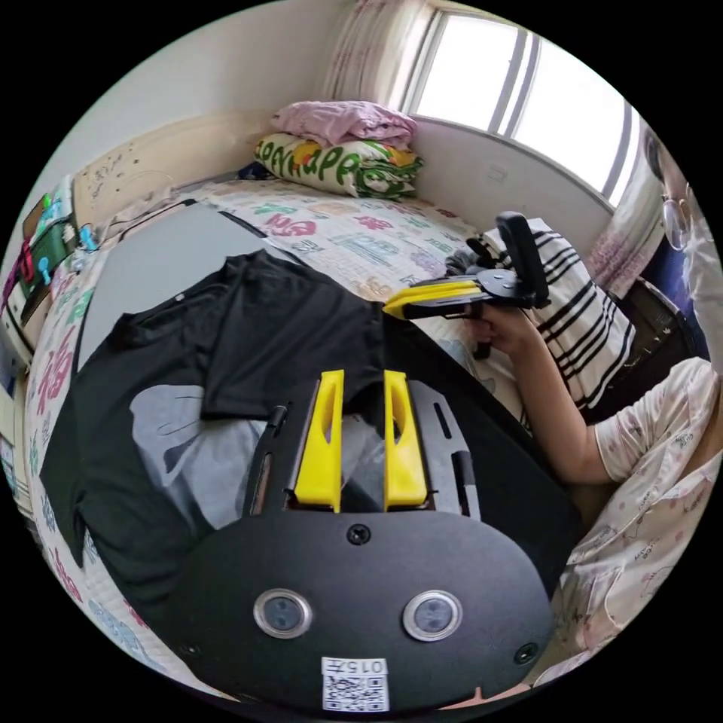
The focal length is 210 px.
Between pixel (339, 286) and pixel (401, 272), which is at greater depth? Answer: pixel (401, 272)
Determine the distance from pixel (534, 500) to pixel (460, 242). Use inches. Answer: approx. 41.3 inches
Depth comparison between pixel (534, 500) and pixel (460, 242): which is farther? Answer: pixel (460, 242)
